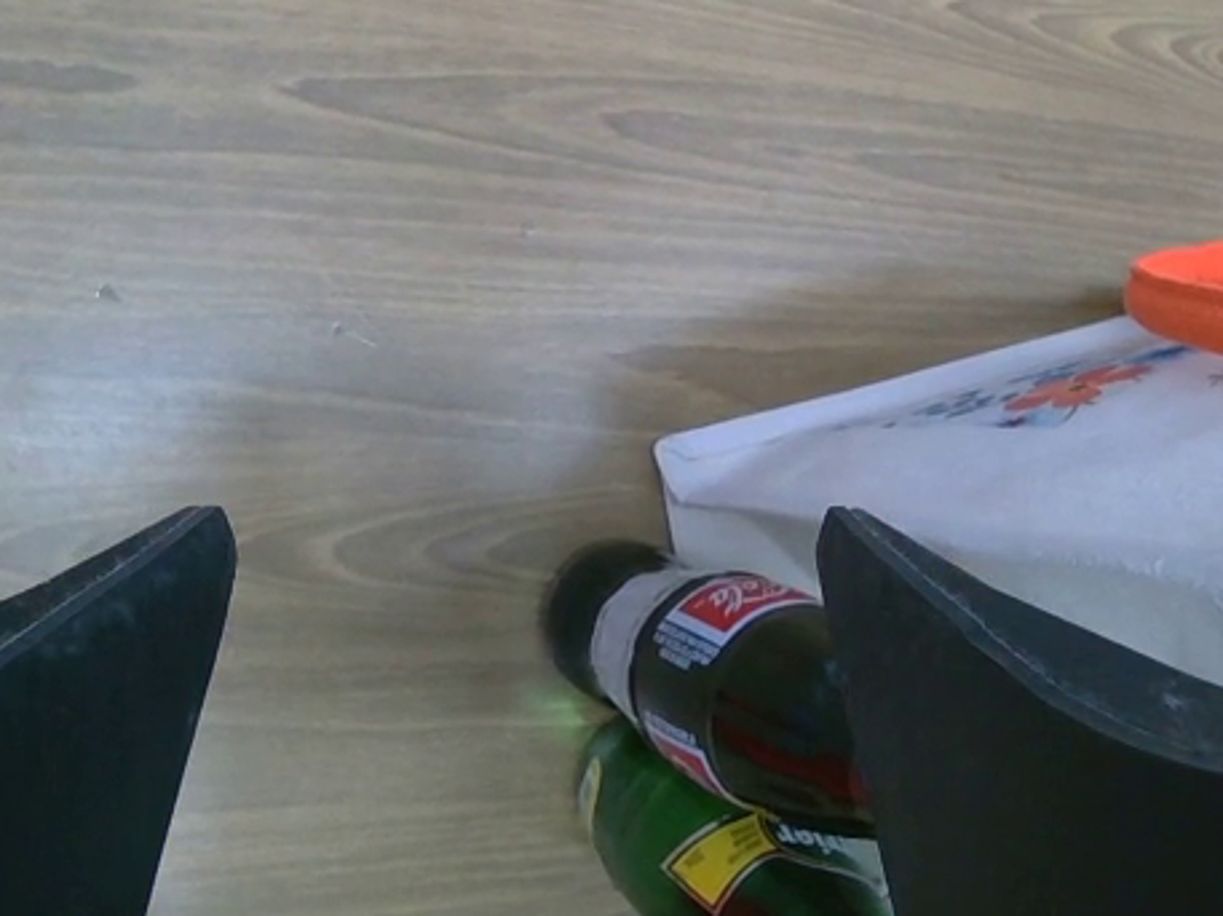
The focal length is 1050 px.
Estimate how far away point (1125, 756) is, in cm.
6.8
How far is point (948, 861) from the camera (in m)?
0.101
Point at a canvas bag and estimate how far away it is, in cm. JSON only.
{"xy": [1210, 507], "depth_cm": 20.9}
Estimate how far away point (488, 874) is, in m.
0.390
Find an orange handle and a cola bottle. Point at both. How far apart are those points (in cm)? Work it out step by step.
Orange handle: pixel (1181, 298), depth ≈ 28.4 cm
Cola bottle: pixel (715, 660), depth ≈ 26.5 cm
Gap across the image ≈ 16.0 cm
Depth gap = 28.4 - 26.5 = 1.9 cm
Distance = √(gap across the image² + depth gap²) = √(16.0² + 1.9²) = 16.1 cm
